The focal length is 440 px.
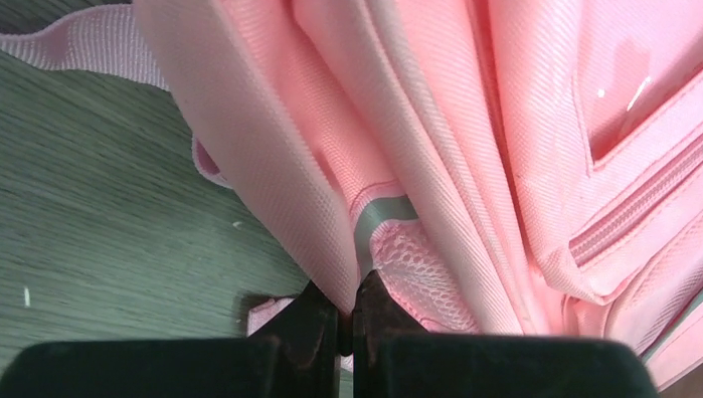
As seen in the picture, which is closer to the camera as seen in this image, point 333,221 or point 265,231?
point 333,221

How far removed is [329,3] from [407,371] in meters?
0.099

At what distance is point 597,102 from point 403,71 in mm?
121

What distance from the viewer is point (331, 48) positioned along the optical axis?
0.381 ft

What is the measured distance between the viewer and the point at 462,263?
14.3 centimetres

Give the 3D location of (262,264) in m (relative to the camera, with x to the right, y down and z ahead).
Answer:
(-0.037, 0.027, 0.179)

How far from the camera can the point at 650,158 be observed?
19.7 cm

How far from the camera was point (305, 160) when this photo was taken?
0.099 metres

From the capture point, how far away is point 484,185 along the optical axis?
145mm

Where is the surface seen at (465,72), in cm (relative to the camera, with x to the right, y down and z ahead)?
(3.4, -3.8, 13.1)

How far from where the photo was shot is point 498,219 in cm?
15.4

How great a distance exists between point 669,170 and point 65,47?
240mm

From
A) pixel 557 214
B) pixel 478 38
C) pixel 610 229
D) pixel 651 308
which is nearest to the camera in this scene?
pixel 478 38

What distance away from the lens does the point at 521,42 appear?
0.443 ft

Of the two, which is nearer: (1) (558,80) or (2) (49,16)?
(2) (49,16)

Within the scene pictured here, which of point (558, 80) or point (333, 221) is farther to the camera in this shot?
point (558, 80)

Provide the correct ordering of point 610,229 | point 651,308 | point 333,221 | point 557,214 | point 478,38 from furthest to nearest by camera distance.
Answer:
point 651,308 > point 610,229 > point 557,214 > point 478,38 > point 333,221

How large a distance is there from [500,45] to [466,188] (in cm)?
4.6

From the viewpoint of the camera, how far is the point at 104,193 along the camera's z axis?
136 millimetres

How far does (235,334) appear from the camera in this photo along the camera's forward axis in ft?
0.603

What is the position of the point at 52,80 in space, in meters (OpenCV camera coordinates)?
(-0.082, -0.032, 0.119)

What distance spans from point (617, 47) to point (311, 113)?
0.465 ft

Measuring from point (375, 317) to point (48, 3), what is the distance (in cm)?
11.5
